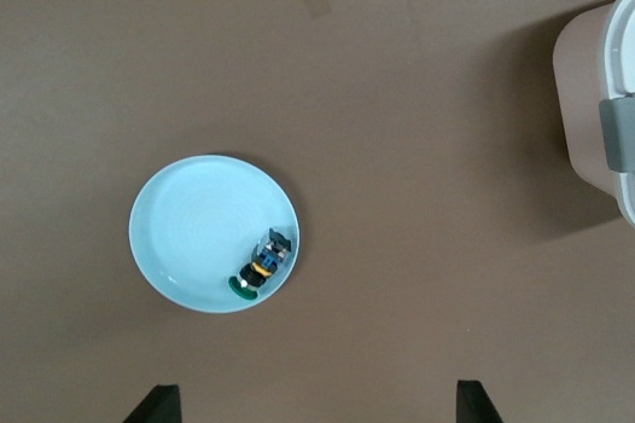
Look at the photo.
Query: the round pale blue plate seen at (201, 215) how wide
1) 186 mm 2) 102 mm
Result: 1
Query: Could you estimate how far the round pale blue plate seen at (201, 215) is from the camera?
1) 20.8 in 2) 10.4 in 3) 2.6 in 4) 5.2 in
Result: 1
